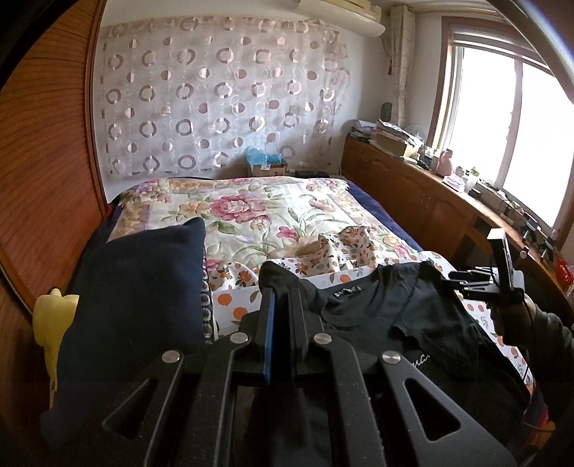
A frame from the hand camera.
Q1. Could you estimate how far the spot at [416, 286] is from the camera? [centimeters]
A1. Around 34.4 cm

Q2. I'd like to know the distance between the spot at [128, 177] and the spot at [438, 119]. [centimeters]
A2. Around 275.7 cm

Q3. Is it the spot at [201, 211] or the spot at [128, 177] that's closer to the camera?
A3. The spot at [201, 211]

